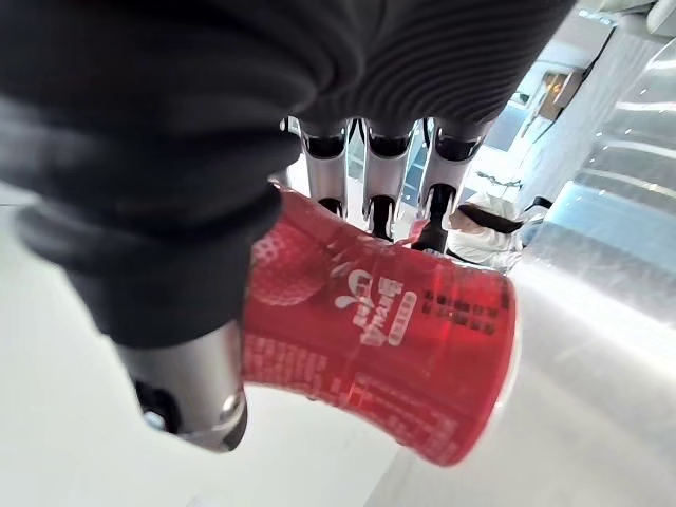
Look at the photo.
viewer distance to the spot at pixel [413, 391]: 8.7 cm
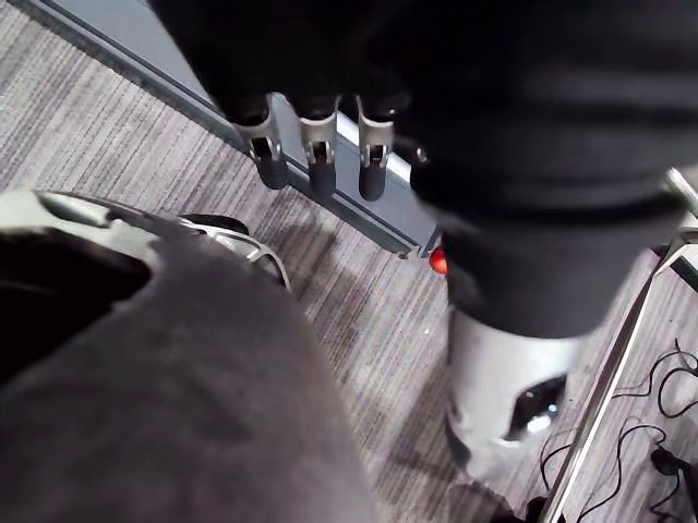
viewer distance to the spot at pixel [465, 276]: 7.8 cm
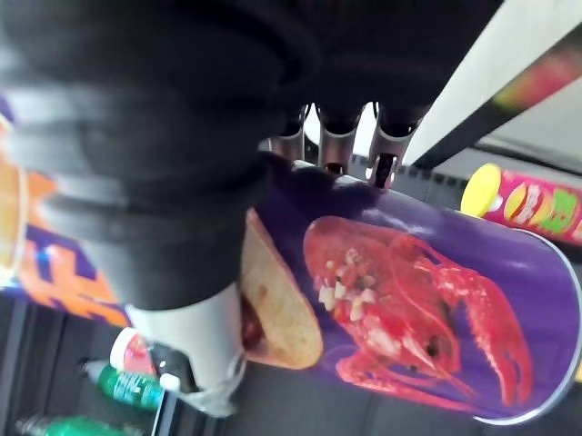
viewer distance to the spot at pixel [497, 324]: 9.3 cm
